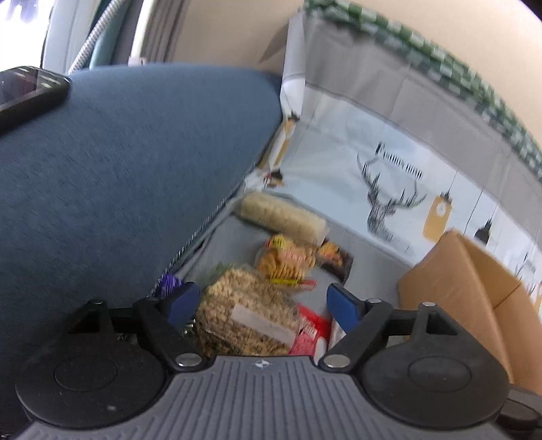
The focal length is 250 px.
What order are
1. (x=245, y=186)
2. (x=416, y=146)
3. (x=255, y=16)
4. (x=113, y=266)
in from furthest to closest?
(x=255, y=16)
(x=416, y=146)
(x=245, y=186)
(x=113, y=266)

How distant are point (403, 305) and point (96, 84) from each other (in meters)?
0.432

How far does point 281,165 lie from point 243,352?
1.331 feet

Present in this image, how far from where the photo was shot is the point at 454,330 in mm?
68

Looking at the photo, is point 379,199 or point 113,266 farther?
point 379,199

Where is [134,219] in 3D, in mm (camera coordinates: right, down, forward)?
(-68, -4, 120)

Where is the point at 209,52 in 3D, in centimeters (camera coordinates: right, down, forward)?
(-17.3, -55.7, 64.9)

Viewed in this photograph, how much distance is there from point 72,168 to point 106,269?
51mm

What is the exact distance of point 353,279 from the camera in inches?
13.12

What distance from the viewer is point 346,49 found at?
1.401 feet

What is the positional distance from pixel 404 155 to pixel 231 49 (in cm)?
58.5

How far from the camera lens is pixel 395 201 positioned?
19.78 inches

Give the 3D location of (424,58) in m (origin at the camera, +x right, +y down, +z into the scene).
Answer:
(0.357, -0.376, 0.379)

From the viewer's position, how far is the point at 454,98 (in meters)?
0.409

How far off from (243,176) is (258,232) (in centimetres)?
8.9

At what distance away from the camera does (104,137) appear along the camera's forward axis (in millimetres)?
106

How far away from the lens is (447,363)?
49mm

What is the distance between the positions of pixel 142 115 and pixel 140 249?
0.083m

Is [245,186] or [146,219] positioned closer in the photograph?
[146,219]

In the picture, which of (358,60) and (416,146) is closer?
(358,60)

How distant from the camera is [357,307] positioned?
0.106 metres

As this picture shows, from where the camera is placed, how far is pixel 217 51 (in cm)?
64.2

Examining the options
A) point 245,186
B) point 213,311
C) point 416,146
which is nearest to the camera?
point 213,311
